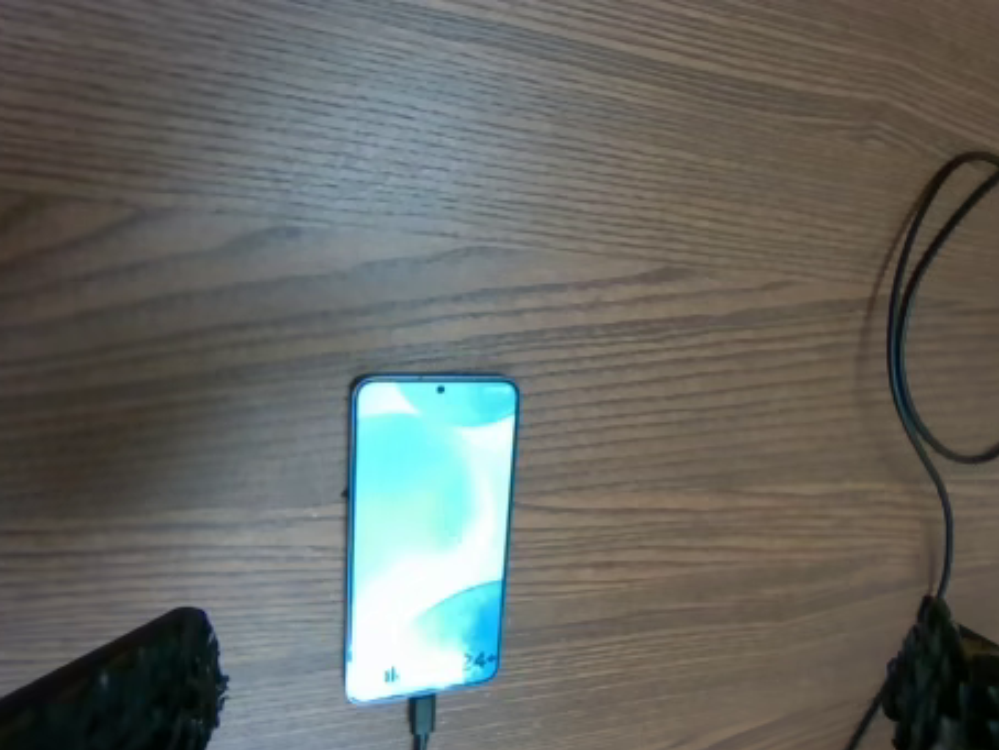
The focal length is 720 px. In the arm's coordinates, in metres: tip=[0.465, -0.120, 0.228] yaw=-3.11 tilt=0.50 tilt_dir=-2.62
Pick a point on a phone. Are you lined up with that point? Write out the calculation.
Phone: at (432, 432)
Spot straight below the gripper: (327, 359)
Error right in the image: about 0.041 m
Error up in the image: about -0.034 m
Image right, in the arm's axes = (cos(yaw), sin(yaw)) = (cos(-3.11), sin(-3.11)) = (-1.000, -0.032)
Image up, in the arm's axes = (-sin(yaw), cos(yaw)) = (0.032, -1.000)
Move = error right * image right + error up * image up = 0.041 * (-1.000, -0.032) + (-0.034) * (0.032, -1.000) = (-0.042, 0.033) m
Goal = tip + move = (0.465, -0.120) + (-0.042, 0.033) = (0.423, -0.087) m
Length of the move = sqrt((-0.042)^2 + 0.033^2) = 0.053 m
Lined up (within 0.02 m)? 0.053 >= 0.02, so no
